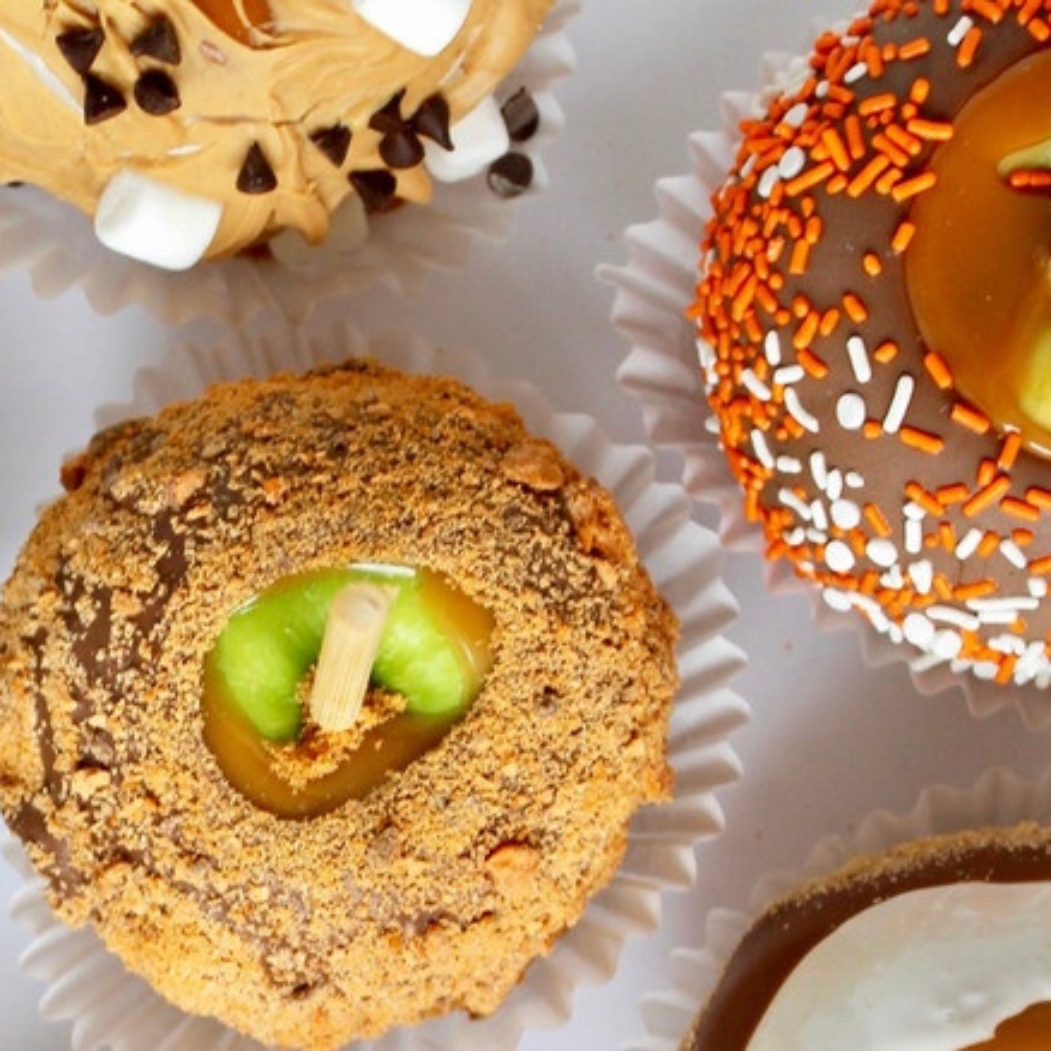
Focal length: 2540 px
What's the depth of the mini marshmallow at (154, 221) in this frame?
approx. 12.5 in

Compared with the point at (281, 296), is the nut-topped apple at (327, 701) closer to the camera? (Y/N)
Y

Need depth of the wooden stick at (349, 653) from the camera.
approx. 10.6 in

quick q: the point at (543, 485) under 5 in from the cam? (Y/N)
N

Say the depth of the point at (533, 689).
approx. 11.8 in

